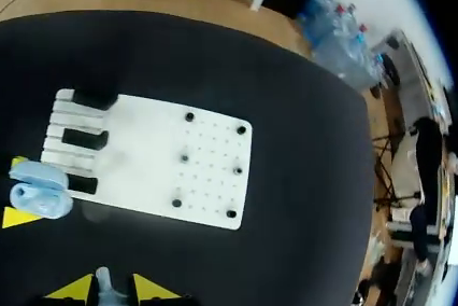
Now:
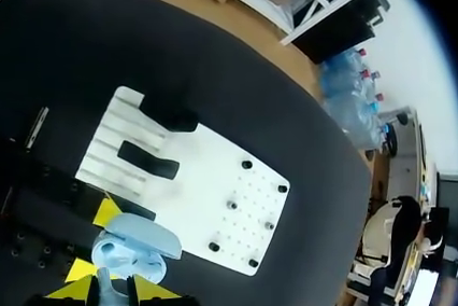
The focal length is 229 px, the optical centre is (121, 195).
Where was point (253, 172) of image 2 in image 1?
[201, 123]
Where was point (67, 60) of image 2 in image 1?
[19, 84]
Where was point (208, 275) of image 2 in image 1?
[182, 234]
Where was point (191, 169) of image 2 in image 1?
[131, 136]
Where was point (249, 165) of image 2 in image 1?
[192, 116]
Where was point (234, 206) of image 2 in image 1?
[187, 158]
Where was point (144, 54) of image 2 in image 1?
[76, 58]
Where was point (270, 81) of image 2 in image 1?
[201, 37]
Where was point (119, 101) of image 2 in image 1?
[60, 101]
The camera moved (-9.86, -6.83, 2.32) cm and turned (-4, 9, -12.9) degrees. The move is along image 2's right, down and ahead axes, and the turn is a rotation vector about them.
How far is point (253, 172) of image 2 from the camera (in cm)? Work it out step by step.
Same point in image 1: (201, 123)
Lens distortion: too large to triangulate
Estimated depth ≈ 28.2 cm
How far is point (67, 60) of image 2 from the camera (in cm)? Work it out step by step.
Same point in image 1: (19, 84)
Lens distortion: too large to triangulate
Estimated depth ≈ 26.1 cm
